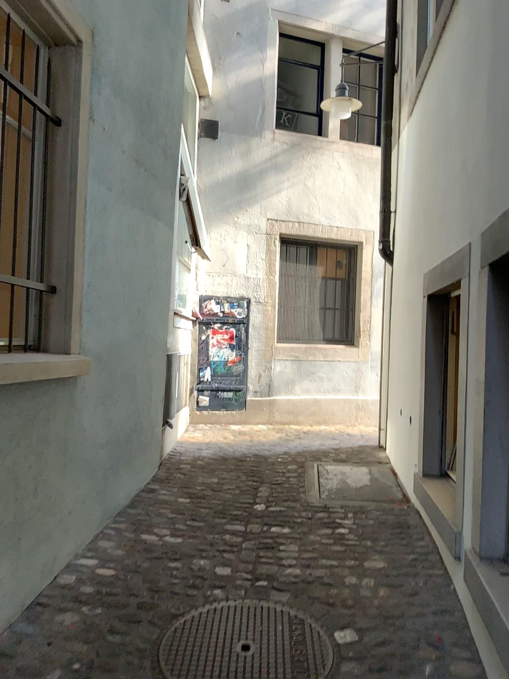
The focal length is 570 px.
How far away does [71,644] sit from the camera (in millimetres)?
2193

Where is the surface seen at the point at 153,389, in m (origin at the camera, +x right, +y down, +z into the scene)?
(-0.77, 0.40, 4.29)

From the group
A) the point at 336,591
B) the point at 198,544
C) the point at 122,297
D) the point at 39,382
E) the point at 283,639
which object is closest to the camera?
the point at 283,639

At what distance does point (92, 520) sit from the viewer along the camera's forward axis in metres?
3.15

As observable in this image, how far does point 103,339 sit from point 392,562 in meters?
1.96

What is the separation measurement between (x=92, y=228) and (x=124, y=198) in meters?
0.55

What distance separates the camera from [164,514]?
3.57m

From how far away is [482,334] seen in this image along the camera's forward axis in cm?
227

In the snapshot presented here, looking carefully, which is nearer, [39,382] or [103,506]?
[39,382]

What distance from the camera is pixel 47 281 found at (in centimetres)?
267

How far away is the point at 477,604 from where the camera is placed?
2.00 meters

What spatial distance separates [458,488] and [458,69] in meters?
2.08

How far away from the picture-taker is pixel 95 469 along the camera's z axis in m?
3.15

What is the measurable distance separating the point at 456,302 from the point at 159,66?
2.80 metres

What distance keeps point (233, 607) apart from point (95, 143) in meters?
2.37

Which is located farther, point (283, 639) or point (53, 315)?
point (53, 315)

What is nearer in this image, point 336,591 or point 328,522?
point 336,591

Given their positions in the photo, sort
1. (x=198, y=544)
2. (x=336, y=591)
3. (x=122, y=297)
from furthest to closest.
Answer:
(x=122, y=297), (x=198, y=544), (x=336, y=591)

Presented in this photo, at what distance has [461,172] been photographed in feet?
8.93

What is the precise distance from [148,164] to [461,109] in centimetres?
204

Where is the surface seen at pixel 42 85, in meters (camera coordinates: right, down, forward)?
(-1.02, -1.21, 2.71)

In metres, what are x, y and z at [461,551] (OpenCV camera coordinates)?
(0.81, 0.85, 2.24)

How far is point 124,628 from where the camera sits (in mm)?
2322
